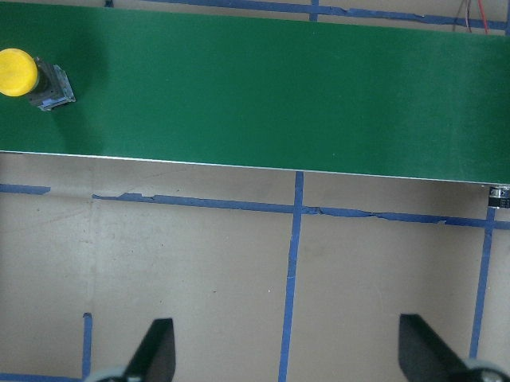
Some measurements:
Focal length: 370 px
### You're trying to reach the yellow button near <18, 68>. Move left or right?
left

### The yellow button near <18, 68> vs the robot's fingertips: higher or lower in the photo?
higher

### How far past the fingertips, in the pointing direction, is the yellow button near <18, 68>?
about 0.164m

